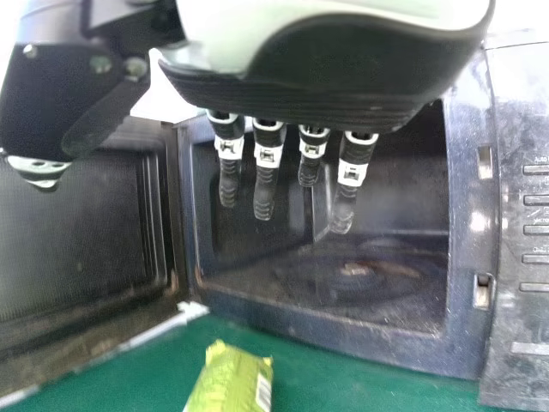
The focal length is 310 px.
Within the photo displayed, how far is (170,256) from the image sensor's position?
36.4cm

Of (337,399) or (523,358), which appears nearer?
(523,358)

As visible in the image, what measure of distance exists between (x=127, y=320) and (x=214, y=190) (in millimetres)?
190

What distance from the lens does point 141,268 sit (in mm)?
334

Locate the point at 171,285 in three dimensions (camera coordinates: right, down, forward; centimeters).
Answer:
(-14.3, 12.4, 36.2)

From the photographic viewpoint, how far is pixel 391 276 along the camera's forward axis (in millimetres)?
367

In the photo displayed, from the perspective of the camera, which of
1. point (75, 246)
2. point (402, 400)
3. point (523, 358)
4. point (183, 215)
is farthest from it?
point (183, 215)

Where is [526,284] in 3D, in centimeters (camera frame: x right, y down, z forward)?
(14.2, 5.9, 14.6)

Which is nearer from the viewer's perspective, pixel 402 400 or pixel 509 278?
pixel 509 278

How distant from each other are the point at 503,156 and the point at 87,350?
0.393 metres

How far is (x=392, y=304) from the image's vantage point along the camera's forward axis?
0.944 feet

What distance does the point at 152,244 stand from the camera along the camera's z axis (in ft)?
1.135

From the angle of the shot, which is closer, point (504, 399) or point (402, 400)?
point (504, 399)

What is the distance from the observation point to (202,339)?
0.316 meters

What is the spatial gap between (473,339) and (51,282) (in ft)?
1.212

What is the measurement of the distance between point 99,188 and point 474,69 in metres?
0.349

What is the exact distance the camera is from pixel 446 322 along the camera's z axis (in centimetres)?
20.6

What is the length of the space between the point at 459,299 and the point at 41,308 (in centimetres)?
36.3

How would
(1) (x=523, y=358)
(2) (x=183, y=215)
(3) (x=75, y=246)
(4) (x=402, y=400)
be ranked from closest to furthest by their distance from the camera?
(1) (x=523, y=358)
(4) (x=402, y=400)
(3) (x=75, y=246)
(2) (x=183, y=215)

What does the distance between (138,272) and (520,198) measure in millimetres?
368

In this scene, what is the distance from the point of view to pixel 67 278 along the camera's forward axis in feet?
0.832

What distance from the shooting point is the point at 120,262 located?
0.310 meters

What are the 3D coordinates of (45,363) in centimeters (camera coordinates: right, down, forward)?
(-23.3, 17.2, 21.2)
